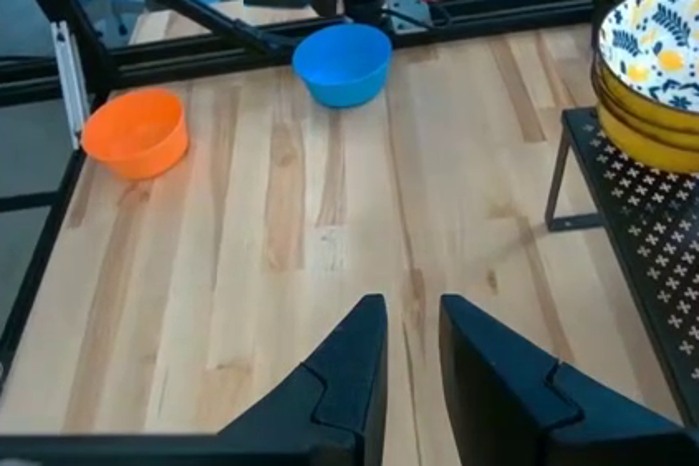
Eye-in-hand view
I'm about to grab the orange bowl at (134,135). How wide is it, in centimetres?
About 11.7 cm
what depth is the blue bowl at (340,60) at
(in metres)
About 0.672 m
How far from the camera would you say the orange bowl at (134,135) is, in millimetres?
About 645 mm
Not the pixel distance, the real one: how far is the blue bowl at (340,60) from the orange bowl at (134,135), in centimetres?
About 26.5 cm
